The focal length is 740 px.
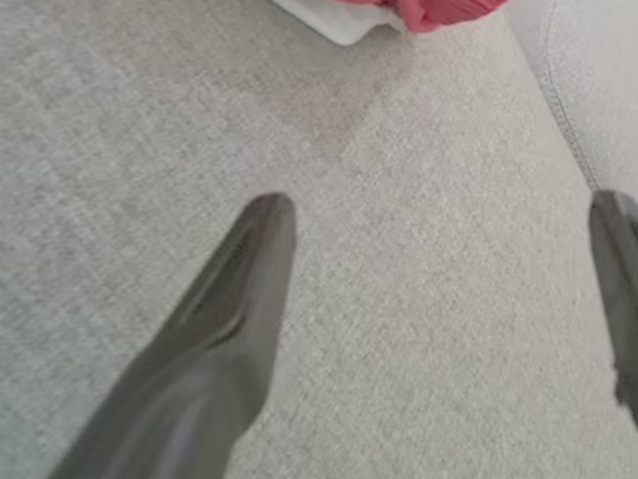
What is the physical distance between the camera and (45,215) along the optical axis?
14.7 cm

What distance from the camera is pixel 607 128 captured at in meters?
0.630

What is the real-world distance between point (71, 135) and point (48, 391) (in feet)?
0.160

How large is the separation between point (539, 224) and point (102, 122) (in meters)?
0.209

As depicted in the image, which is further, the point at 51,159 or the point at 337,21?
the point at 337,21

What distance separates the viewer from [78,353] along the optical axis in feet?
0.479

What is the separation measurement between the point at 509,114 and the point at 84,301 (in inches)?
9.37

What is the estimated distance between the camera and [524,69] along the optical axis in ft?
1.284

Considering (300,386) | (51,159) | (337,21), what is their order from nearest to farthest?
1. (51,159)
2. (300,386)
3. (337,21)

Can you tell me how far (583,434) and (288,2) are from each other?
0.635ft

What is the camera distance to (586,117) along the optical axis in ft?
2.001

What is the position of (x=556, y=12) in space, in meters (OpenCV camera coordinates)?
(0.225, -0.217, 0.660)

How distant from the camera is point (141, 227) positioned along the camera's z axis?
161mm

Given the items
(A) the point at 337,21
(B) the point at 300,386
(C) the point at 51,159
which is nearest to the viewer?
(C) the point at 51,159

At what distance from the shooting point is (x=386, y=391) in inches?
8.06

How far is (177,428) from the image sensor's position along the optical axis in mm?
75

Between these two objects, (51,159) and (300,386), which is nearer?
(51,159)

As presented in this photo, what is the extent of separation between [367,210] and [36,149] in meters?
0.093

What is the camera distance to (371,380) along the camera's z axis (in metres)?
0.201

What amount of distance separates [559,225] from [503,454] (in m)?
0.139

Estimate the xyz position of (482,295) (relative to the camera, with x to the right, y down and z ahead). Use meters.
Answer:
(0.055, 0.019, 0.243)

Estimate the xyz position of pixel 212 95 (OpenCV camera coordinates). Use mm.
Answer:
(-26, -36, 183)
